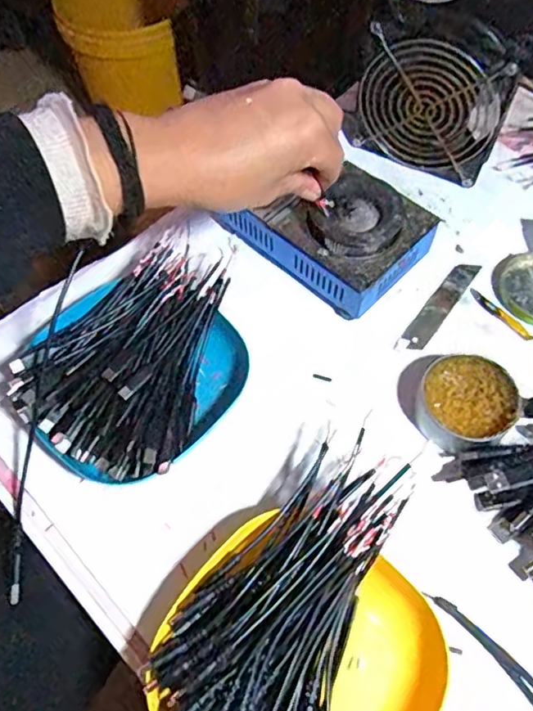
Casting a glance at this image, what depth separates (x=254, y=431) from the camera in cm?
39.0

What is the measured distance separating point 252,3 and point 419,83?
0.356m

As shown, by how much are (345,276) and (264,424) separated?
0.390 feet

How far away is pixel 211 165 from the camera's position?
1.005 ft

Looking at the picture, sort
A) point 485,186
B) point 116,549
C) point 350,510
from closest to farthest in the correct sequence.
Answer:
point 350,510
point 116,549
point 485,186

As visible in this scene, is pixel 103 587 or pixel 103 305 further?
pixel 103 305

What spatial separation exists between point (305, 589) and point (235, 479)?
94 millimetres

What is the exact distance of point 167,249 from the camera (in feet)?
1.362

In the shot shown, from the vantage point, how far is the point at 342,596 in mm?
312

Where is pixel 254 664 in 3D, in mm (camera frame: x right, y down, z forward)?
(-6, 156, 288)

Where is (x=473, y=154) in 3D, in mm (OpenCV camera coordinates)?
(173, -168, 476)

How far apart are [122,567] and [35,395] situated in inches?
4.69

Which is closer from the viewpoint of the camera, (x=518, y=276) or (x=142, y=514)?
(x=142, y=514)

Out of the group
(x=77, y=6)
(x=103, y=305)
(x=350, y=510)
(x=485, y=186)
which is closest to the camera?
(x=350, y=510)

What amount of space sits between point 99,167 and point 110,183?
1.0 cm

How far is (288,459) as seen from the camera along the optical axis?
1.255 ft

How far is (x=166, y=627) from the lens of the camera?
0.306 meters

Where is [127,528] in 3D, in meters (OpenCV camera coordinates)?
(-0.089, 0.111, 0.365)

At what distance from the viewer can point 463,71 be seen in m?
0.433

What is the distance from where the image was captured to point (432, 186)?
1.652 feet

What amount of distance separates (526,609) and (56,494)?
0.297 metres

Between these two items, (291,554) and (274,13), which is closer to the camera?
(291,554)

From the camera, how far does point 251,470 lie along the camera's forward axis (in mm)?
379
